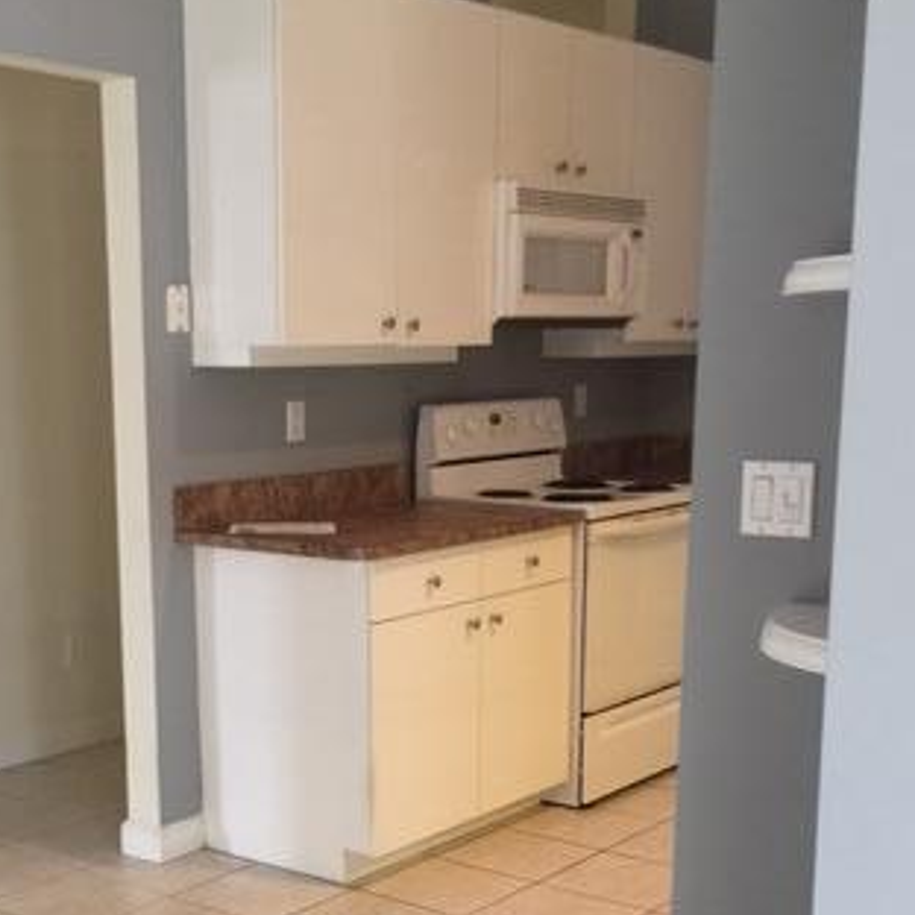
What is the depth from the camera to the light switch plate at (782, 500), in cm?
239.4
